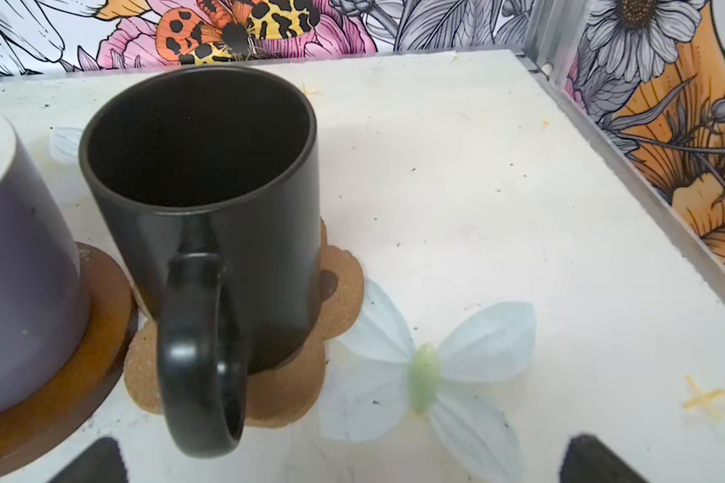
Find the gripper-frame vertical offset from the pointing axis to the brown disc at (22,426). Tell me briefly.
Go 67 millimetres down.
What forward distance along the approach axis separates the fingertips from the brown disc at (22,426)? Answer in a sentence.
In the pointing direction, the distance still to close between the jaws and the brown disc at (22,426) is 63 millimetres.
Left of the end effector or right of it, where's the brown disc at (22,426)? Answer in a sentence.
Measured against the claw, the brown disc at (22,426) lies left.
